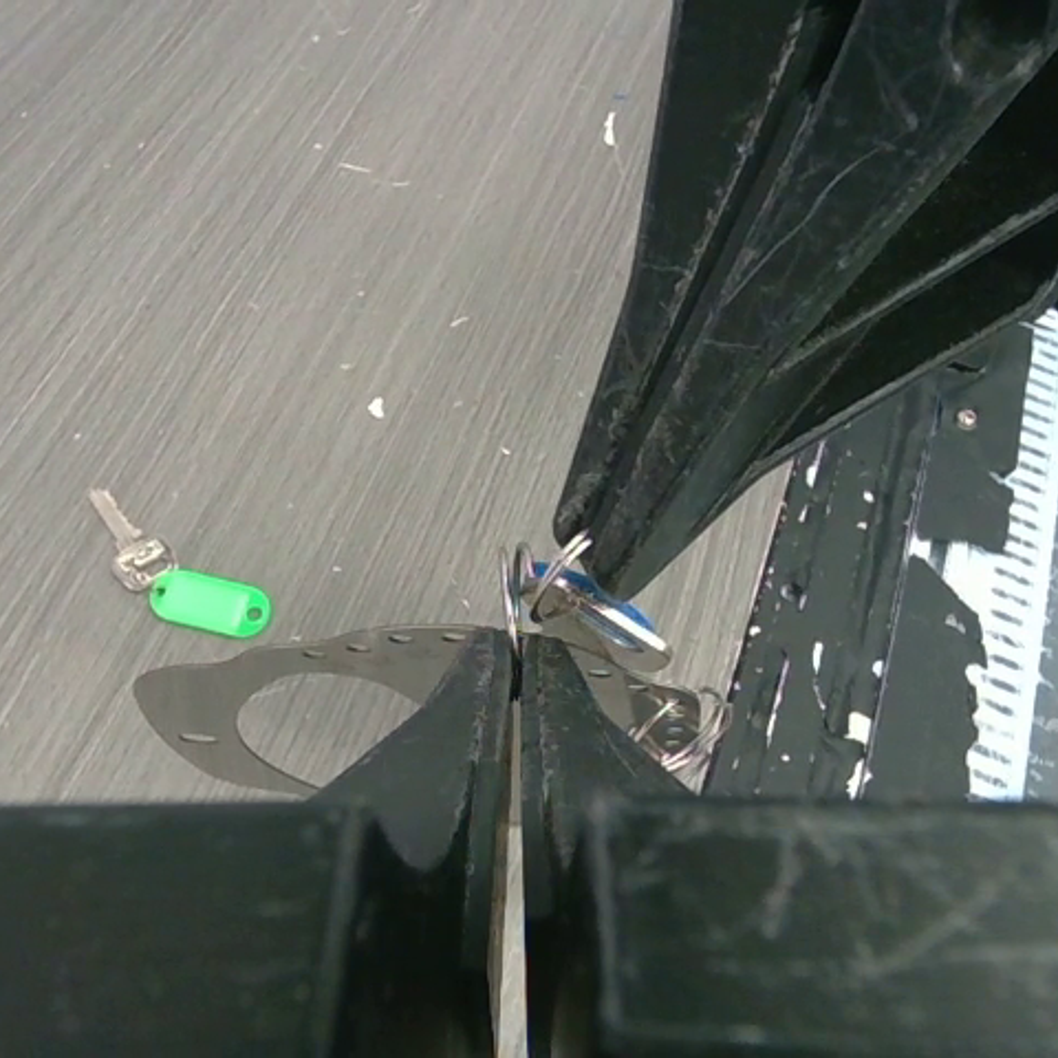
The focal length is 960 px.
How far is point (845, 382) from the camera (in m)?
0.138
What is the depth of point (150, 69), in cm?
52.6
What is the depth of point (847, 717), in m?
0.400
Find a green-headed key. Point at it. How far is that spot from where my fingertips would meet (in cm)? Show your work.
Where the fingertips would meet: at (510, 649), depth ≈ 14.9 cm
Green-headed key: at (225, 607), depth ≈ 38.7 cm
Forward = object depth - fingertip depth = 38.7 - 14.9 = 23.8 cm
Right of the fingertips ≈ -12.0 cm
Down from the fingertips ≈ 1.1 cm
Straight-line distance = √(forward² + right² + down²) = √(23.8² + (-12.0)² + 1.1²) = 26.7 cm
